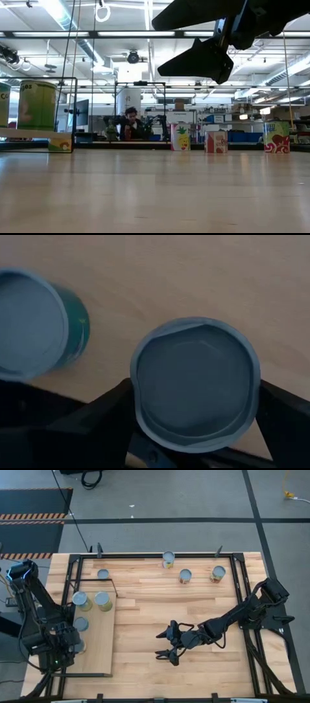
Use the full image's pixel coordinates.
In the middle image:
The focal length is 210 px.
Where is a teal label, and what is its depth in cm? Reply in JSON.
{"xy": [78, 322], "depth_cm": 13.4}
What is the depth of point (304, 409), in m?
0.071
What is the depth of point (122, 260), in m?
0.141
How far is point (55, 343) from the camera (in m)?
0.128
